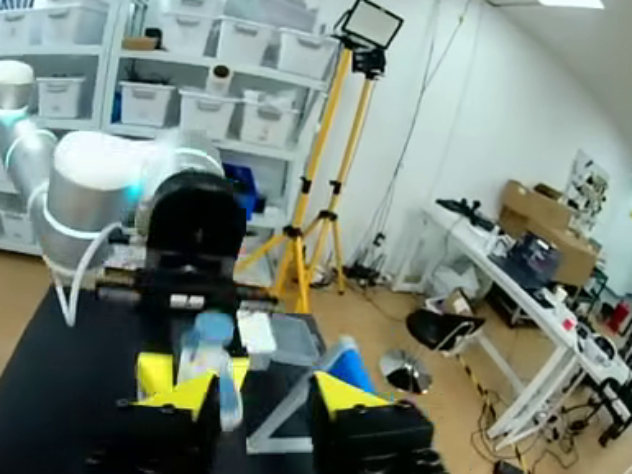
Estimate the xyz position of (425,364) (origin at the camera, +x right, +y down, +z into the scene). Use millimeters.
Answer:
(737, 815, 2073)

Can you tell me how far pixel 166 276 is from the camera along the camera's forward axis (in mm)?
223

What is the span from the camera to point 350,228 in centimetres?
276.0

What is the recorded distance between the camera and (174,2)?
4.585 ft

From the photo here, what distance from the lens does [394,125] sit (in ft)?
8.118

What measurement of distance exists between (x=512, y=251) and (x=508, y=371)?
0.767 meters

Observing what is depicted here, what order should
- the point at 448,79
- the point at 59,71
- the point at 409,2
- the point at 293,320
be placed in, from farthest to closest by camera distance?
the point at 448,79 > the point at 409,2 > the point at 59,71 > the point at 293,320

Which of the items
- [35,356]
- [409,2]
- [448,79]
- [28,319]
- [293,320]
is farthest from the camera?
[448,79]

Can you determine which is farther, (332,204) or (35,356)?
(332,204)

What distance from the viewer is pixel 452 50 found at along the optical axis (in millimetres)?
2323

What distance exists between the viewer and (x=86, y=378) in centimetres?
49.5

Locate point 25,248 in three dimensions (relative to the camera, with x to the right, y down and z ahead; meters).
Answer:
(-1.833, 0.055, 1.635)

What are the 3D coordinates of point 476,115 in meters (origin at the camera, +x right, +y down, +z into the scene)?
(1.406, -1.034, 2.624)

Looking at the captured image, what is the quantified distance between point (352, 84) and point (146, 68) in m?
1.353

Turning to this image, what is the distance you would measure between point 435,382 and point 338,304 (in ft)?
2.944

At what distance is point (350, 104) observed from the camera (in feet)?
7.491

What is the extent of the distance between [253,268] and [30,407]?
6.374ft

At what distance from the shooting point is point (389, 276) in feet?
9.891

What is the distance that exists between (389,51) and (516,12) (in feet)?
4.408

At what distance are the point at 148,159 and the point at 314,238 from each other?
7.429 ft

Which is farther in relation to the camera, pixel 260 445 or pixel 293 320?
pixel 293 320

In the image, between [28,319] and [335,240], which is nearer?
[28,319]

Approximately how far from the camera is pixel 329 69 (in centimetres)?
171.5
